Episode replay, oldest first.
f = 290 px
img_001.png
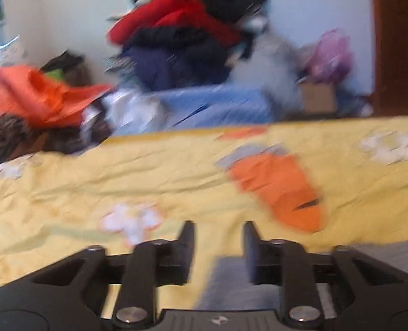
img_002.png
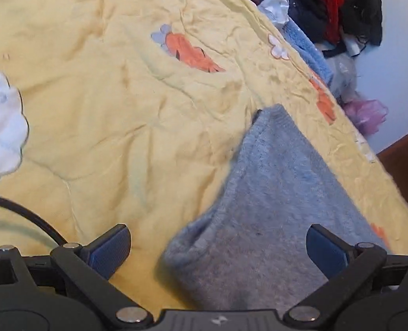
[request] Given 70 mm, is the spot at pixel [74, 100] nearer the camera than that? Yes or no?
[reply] no
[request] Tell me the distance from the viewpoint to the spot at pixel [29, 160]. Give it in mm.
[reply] around 132 mm
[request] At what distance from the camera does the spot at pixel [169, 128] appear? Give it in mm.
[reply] around 216 mm
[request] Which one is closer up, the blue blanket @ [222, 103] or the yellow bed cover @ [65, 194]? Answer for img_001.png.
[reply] the yellow bed cover
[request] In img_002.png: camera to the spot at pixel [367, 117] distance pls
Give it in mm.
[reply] around 1852 mm
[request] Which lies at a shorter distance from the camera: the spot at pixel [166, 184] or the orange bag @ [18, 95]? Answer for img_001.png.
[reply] the spot at pixel [166, 184]
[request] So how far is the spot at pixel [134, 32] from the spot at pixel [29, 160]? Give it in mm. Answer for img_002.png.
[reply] around 169 mm
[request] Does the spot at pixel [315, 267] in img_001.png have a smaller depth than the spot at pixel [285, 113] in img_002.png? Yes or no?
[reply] yes
